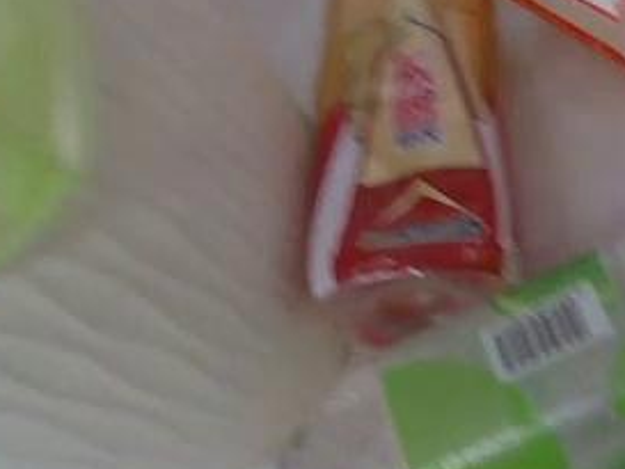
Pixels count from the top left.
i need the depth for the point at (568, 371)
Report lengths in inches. 9 in
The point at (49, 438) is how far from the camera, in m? 0.25 m
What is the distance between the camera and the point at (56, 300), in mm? 222 mm
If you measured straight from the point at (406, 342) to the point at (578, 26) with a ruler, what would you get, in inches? 5 in
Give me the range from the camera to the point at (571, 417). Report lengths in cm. 23 cm
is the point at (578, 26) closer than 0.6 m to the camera yes
